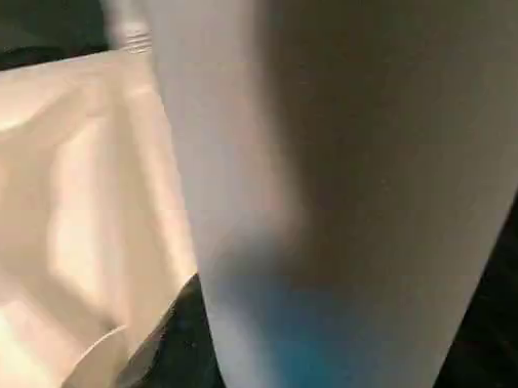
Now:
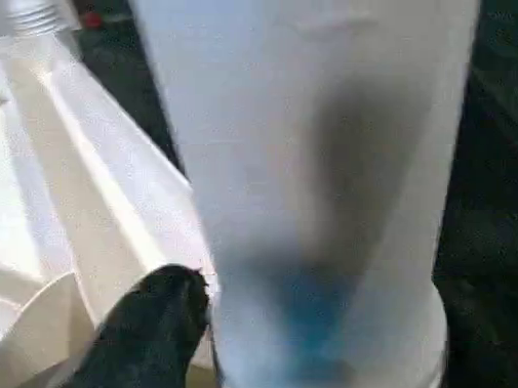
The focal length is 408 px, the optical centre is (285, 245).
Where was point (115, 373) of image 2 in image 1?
on the gripper
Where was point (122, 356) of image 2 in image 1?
on the gripper
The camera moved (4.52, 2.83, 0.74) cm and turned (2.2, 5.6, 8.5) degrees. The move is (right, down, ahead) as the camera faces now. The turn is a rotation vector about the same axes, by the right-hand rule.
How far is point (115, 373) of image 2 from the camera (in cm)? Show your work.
Same point in image 1: it moves with the camera, so can't triangulate
Estimated depth ≈ 6.0 cm
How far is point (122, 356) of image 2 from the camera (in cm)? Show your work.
Same point in image 1: it moves with the camera, so can't triangulate
Estimated depth ≈ 6.3 cm
